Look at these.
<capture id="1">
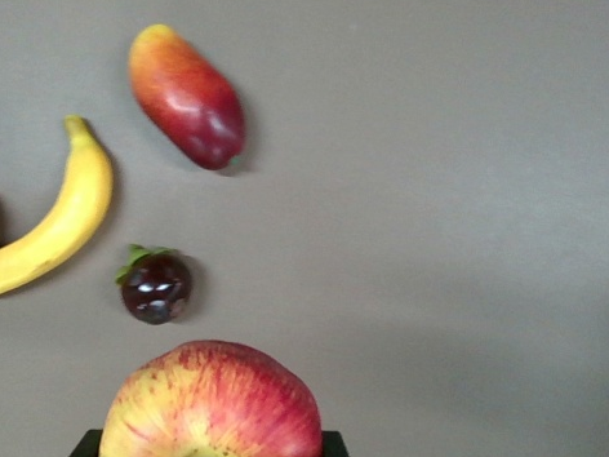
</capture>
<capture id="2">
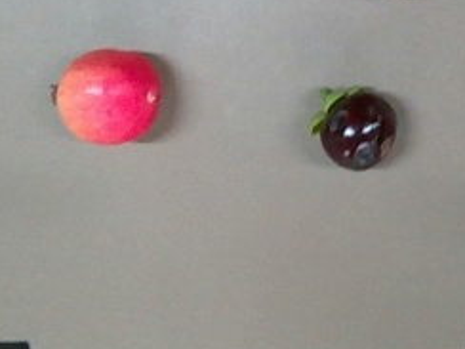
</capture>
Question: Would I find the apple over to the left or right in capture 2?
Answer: left

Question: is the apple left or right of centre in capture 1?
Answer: left

